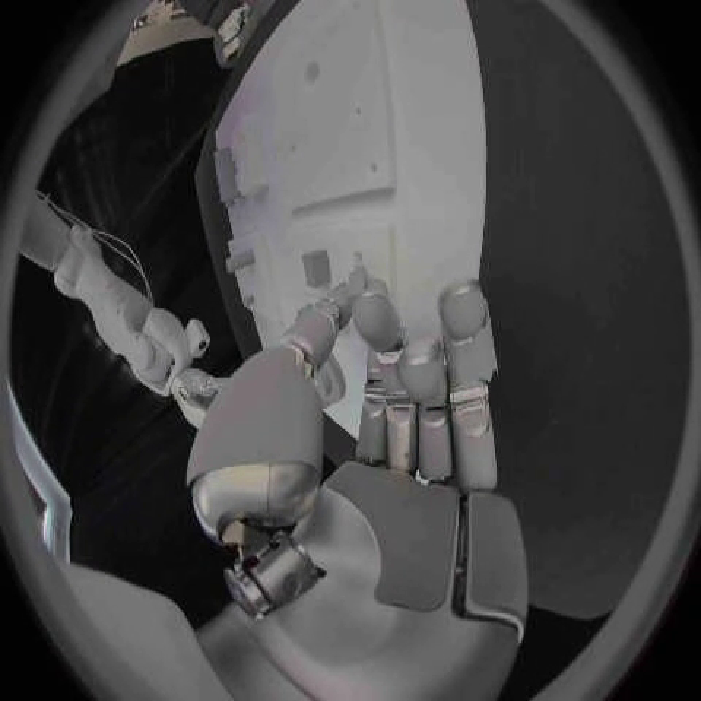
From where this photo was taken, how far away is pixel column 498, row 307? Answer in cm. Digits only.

9.2

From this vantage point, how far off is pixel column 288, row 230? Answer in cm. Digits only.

18.1

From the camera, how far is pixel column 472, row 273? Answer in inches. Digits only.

3.7

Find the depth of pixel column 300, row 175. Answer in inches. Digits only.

5.3

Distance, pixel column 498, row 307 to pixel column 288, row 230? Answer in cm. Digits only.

18.9

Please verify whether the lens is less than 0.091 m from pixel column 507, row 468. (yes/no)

no

